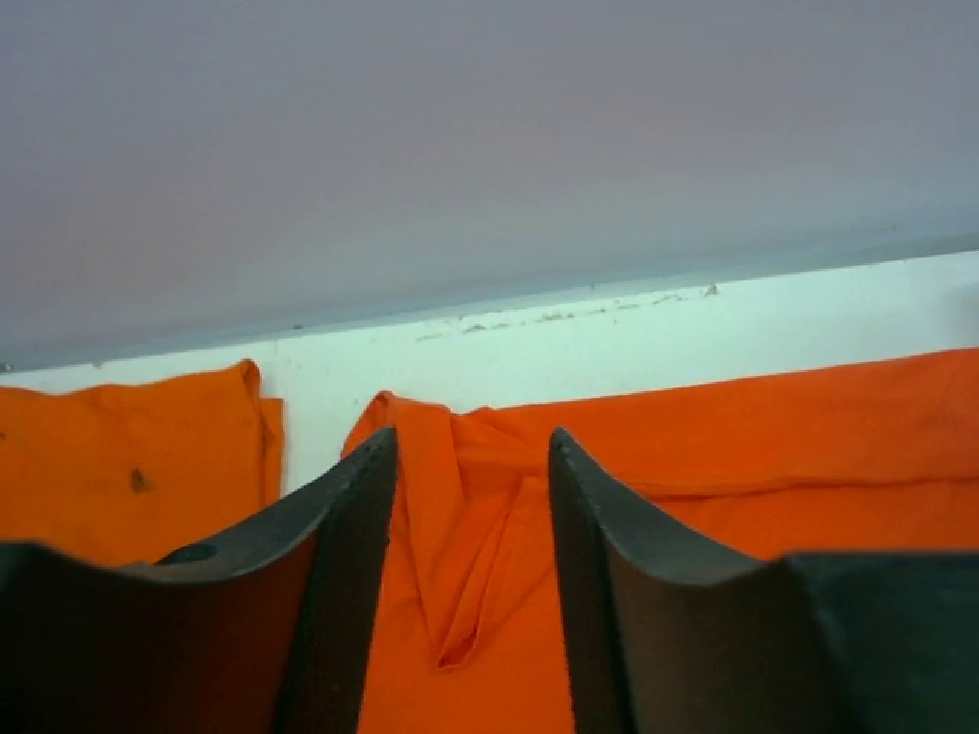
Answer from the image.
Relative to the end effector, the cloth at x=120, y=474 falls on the left.
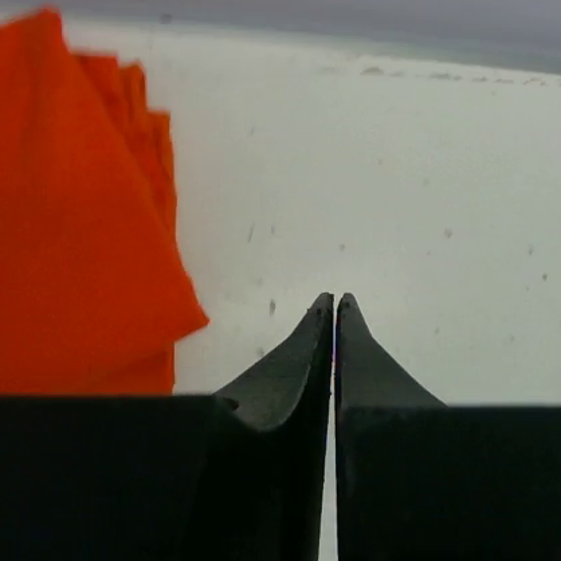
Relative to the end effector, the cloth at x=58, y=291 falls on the left.
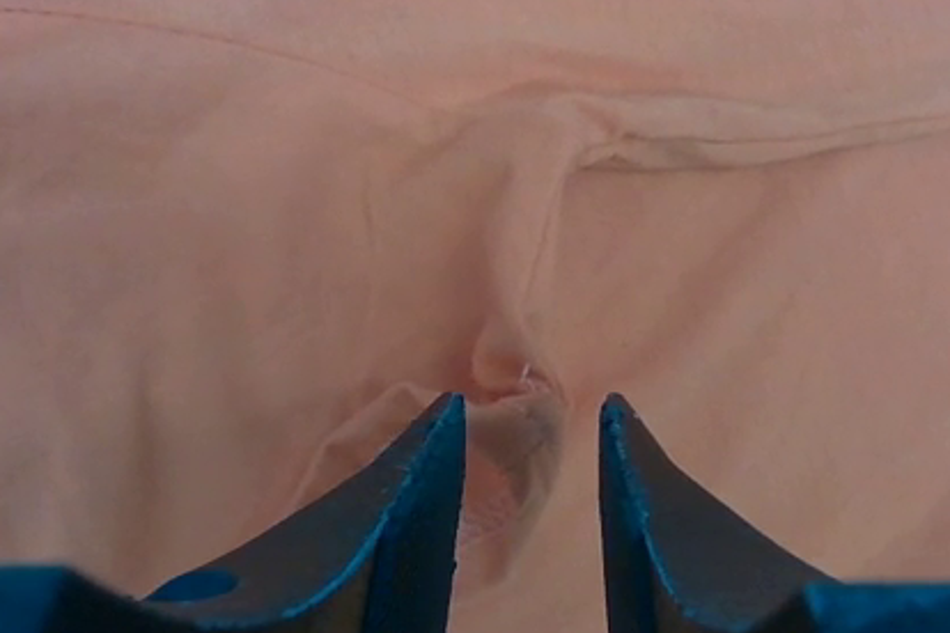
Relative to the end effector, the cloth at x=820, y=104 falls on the right.
